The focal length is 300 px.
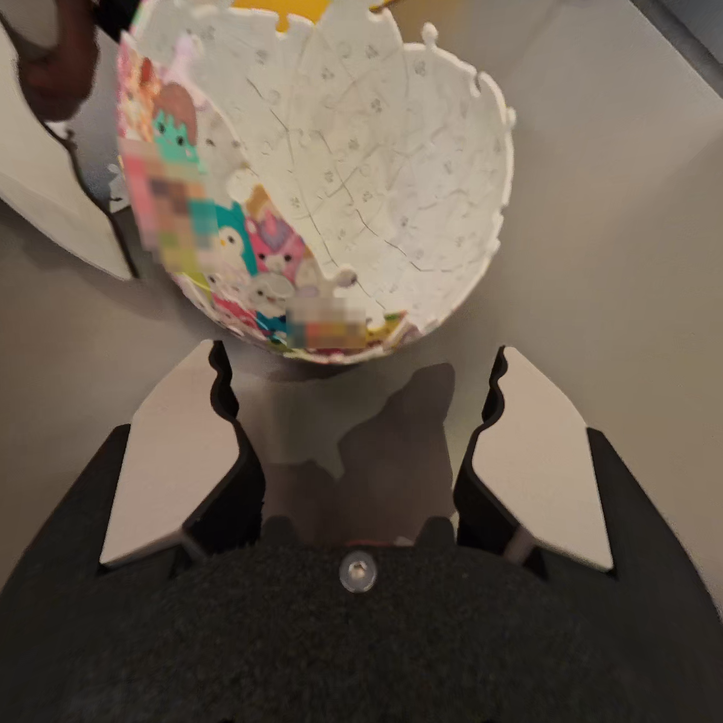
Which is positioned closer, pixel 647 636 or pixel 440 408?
pixel 647 636

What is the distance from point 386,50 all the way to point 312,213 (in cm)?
6.7

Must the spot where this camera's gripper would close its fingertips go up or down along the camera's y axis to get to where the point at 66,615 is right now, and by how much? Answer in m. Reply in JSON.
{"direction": "down", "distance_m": 0.050}

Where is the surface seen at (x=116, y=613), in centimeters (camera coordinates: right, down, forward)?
(-3.8, 3.9, 4.7)

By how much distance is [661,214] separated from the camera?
0.203 meters

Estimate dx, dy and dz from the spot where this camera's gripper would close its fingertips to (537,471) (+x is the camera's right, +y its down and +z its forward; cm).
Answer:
(4.1, 3.6, -7.3)

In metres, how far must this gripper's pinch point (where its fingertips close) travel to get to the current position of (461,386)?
0.066

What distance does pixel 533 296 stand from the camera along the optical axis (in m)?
0.185

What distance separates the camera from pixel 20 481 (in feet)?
0.493

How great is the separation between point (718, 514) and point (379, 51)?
26.1cm

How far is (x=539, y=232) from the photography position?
0.198 meters

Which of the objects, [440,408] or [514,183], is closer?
[440,408]

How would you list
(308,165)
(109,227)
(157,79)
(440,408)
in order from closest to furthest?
1. (157,79)
2. (109,227)
3. (308,165)
4. (440,408)

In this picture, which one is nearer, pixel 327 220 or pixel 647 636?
pixel 647 636

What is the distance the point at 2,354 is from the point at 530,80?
0.404 metres

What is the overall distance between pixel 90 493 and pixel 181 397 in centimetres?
3.1

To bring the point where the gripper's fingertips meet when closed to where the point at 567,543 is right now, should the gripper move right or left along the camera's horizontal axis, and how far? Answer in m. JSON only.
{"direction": "right", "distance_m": 0.039}

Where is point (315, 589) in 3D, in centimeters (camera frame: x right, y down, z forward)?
(-0.7, 3.5, 4.7)

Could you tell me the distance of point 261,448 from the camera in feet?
0.515

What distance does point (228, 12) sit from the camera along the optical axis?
9.8 cm

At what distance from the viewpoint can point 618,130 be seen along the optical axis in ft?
0.737

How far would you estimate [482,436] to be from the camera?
0.257 ft

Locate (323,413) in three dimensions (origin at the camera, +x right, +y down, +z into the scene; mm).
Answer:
(-20, 28, 163)

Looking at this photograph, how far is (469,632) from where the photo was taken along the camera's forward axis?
0.043 m

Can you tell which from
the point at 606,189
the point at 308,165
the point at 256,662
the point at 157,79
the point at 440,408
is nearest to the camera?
the point at 256,662

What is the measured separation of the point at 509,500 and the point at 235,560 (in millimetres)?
54

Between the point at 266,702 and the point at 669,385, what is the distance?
0.228 meters
